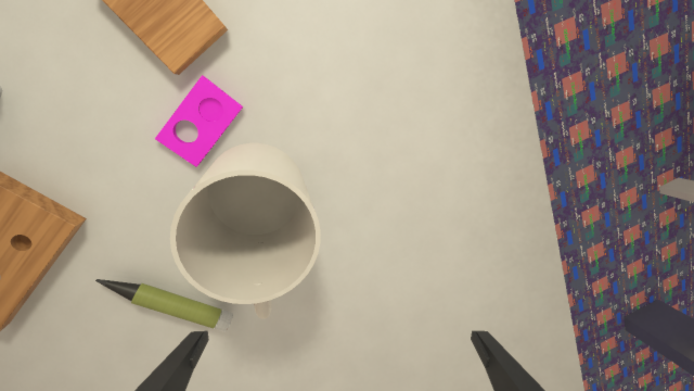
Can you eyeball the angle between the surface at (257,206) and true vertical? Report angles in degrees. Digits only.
90
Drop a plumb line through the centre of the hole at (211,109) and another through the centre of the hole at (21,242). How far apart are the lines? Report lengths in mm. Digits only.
176
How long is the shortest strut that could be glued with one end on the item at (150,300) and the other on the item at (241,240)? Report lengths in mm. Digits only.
59
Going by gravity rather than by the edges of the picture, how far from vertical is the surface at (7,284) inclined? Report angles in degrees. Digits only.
90
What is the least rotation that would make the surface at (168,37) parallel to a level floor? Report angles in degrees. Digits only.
0
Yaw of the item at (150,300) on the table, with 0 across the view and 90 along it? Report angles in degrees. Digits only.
30
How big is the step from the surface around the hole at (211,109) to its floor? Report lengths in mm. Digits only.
3
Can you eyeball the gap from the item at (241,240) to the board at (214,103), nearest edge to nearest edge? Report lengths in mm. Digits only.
8
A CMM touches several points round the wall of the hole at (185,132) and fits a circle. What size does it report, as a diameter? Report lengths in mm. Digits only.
19
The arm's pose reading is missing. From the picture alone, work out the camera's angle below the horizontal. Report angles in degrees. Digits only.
70
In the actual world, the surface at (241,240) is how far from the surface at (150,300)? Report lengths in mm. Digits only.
95
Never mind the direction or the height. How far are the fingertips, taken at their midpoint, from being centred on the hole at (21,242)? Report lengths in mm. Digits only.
217
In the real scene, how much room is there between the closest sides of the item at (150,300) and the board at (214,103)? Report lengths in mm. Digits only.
116
